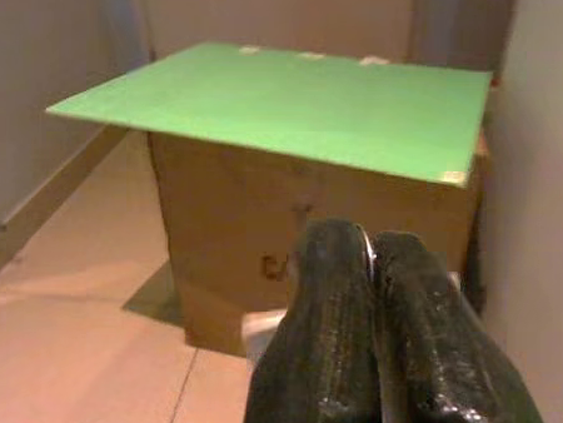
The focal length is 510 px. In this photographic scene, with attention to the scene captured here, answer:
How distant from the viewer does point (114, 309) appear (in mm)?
1132

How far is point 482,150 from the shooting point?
67.3 centimetres

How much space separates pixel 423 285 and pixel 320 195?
63.9 centimetres

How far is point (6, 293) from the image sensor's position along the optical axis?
3.931 ft

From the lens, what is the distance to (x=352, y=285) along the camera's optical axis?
7.3cm

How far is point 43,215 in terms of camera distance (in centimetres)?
138.9

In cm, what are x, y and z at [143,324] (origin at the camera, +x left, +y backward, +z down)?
(29.0, -109.1, 24.0)

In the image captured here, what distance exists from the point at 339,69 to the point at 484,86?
0.819 ft

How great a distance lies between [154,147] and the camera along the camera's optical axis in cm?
79.6

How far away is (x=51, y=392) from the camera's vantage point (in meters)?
0.968

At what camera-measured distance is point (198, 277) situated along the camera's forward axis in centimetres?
91.4

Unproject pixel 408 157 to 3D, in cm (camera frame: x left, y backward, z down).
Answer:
(-15.0, -58.9, -6.4)

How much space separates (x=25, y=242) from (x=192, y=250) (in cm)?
65.8

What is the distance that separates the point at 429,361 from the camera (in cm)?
5.9

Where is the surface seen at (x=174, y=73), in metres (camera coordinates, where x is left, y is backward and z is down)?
(0.186, -0.918, -0.243)
